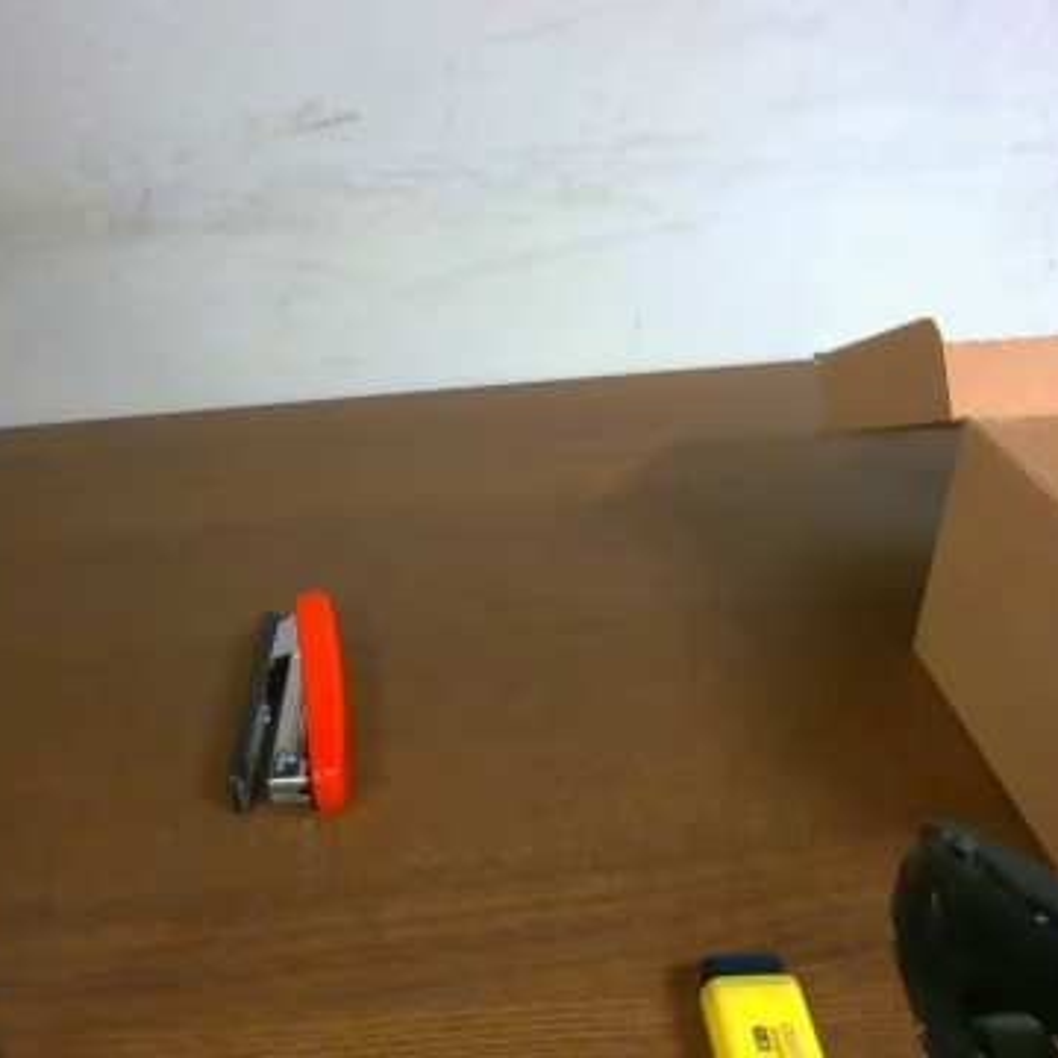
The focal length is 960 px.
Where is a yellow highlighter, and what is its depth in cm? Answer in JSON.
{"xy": [753, 1009], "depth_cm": 24.2}
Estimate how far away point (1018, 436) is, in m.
0.324
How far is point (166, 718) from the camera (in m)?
0.371
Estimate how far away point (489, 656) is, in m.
0.389
